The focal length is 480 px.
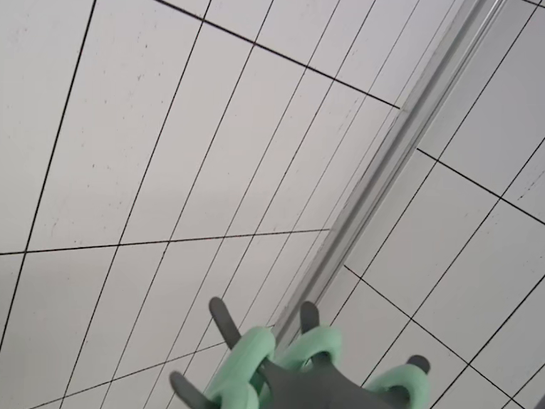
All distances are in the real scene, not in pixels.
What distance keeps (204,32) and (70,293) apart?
20.1 cm

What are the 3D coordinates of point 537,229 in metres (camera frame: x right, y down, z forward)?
(0.264, 0.030, 0.555)

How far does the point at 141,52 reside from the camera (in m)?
0.292

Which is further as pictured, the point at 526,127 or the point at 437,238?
the point at 437,238

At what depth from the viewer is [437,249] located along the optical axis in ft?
1.980

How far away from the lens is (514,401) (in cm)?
56.0

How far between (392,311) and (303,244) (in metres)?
0.138

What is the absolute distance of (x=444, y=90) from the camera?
589 millimetres

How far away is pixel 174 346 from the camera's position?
20.12 inches

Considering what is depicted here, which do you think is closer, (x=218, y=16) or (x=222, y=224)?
(x=218, y=16)

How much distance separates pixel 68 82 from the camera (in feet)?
0.859

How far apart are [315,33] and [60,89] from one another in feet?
0.720

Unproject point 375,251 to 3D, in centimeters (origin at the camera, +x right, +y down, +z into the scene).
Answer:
(12.4, 6.0, 64.0)

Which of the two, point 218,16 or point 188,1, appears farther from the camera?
point 218,16

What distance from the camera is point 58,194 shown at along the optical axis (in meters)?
0.295

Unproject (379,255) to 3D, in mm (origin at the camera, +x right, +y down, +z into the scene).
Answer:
(128, 65, 637)

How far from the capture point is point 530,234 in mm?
557

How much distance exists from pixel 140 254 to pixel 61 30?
189 millimetres

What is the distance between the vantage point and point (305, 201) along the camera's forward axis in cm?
55.0

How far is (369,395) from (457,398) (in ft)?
1.685

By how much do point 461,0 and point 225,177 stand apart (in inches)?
12.41

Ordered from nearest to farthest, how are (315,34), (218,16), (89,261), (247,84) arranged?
1. (218,16)
2. (89,261)
3. (247,84)
4. (315,34)

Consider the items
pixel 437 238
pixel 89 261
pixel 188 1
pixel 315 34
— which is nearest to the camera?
pixel 188 1
